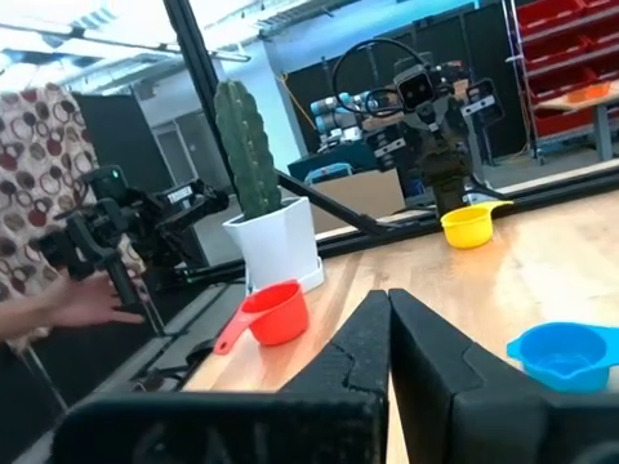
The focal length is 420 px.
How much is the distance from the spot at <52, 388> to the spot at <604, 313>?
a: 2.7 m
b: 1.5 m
a: 2.7 m
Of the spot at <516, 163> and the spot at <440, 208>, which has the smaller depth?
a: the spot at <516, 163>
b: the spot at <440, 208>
b: the spot at <440, 208>
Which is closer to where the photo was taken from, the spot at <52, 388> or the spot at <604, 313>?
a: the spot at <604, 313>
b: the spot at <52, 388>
a: the spot at <604, 313>
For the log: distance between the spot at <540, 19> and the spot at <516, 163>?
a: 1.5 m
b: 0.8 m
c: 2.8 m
a: 1.5 m
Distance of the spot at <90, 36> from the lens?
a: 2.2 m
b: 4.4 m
b: 4.4 m
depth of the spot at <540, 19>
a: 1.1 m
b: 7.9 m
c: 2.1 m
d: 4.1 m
d: 4.1 m
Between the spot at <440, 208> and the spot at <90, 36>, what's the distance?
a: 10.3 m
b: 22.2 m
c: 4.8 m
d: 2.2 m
c: 4.8 m
